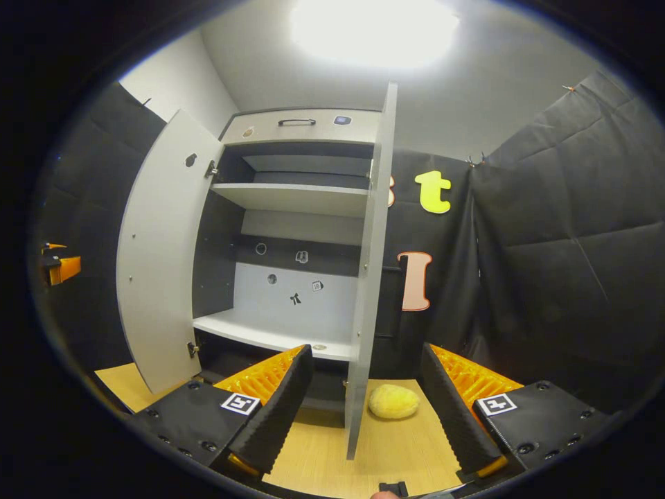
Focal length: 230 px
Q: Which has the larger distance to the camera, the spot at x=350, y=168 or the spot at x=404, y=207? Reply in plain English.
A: The spot at x=404, y=207, it's more distant.
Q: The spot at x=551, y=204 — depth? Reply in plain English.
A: About 20.8 centimeters.
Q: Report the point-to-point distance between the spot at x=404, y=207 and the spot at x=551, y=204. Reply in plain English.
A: approx 31.9 centimeters
